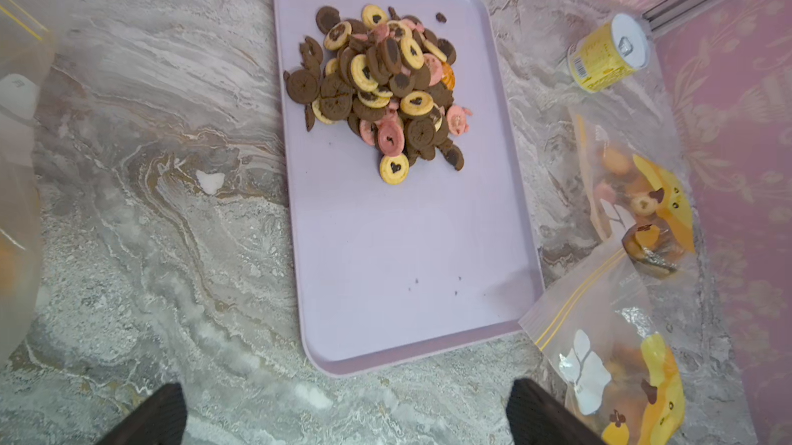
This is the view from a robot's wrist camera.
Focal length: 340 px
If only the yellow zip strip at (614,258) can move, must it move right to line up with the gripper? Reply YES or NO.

NO

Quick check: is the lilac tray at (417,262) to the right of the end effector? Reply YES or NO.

YES

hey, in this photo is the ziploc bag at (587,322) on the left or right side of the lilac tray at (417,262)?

Right

